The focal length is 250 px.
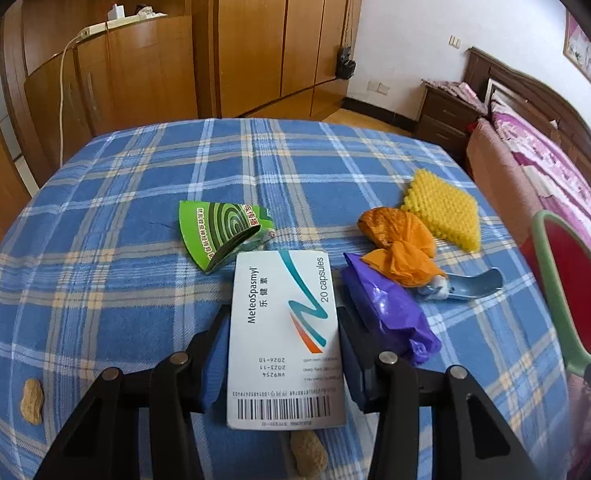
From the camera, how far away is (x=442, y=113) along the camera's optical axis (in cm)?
131.2

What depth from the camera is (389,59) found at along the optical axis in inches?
57.92

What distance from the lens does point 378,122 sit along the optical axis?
1850 millimetres

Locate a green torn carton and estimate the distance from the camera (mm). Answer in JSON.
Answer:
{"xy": [221, 232], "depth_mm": 154}

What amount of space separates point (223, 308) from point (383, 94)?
7.205ft

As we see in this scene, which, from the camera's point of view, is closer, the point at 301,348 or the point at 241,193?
the point at 301,348

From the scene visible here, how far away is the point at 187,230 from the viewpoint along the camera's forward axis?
146 mm

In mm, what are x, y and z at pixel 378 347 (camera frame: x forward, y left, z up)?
(82, -32, -40)

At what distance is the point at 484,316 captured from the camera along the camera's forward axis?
139 mm

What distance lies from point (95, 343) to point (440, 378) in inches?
6.83

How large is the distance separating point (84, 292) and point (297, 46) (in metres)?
1.198

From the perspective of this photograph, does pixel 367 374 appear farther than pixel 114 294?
No

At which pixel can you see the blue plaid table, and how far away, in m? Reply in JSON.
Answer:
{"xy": [130, 208], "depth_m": 0.172}

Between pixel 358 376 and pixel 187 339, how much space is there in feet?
0.291

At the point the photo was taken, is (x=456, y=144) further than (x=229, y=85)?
Yes

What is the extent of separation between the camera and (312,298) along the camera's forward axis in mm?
111

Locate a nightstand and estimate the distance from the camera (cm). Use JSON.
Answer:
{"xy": [441, 112], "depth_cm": 131.1}

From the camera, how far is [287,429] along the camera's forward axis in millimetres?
75

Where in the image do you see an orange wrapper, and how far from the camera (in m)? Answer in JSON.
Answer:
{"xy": [401, 247], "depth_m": 0.144}

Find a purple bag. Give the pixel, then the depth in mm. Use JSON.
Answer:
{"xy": [389, 308], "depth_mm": 116}

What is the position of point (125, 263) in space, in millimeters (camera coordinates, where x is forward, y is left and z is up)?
(138, 116, -15)

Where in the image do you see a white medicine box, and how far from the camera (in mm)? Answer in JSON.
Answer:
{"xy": [285, 336], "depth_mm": 100}

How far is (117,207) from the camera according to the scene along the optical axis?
171mm
